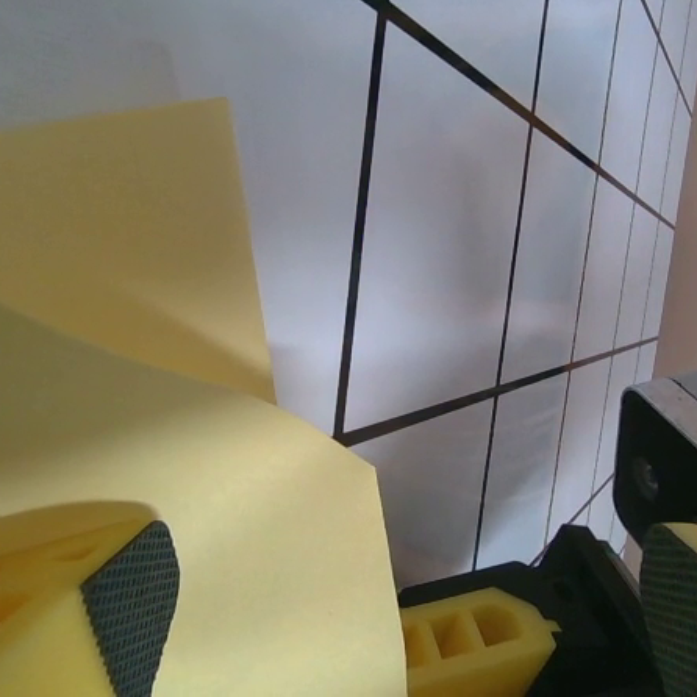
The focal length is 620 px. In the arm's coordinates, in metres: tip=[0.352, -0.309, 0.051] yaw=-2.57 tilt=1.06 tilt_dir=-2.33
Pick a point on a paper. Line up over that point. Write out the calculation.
Paper: pixel (24, 419)
Going straight down, the gripper lands at: (253, 497)
Offset right in the image ≈ -0.034 m
Offset up in the image ≈ 0.025 m
Image right, in the arm's axes = (cos(yaw), sin(yaw)) = (cos(-2.57), sin(-2.57)) = (-0.841, -0.541)
Image up, in the arm's axes = (-sin(yaw), cos(yaw)) = (0.541, -0.841)
Move = offset right × image right + offset up × image up = -0.034 × (-0.841, -0.541) + 0.025 × (0.541, -0.841) = (0.042, -0.003) m
Goal = tip + move = (0.352, -0.309) + (0.042, -0.003) = (0.394, -0.312) m
Distance to move = √(0.042² + (-0.003)²) = 0.042 m
Lined up before moving (within 0.02 m)? 0.042 ≥ 0.02, so no
